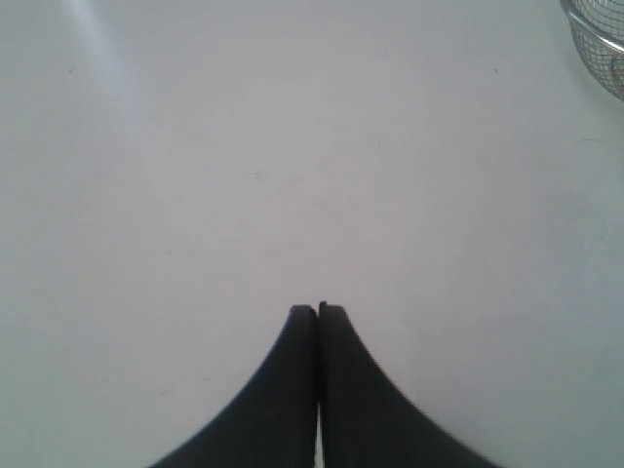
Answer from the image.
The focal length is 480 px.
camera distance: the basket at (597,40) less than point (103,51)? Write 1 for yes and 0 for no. 1
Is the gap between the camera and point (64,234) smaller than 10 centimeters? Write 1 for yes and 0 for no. 0
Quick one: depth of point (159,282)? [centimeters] roughly 26.0 centimeters
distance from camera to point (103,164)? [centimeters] roughly 33.2 centimeters
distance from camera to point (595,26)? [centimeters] roughly 27.9 centimeters
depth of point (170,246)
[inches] roughly 10.9 inches
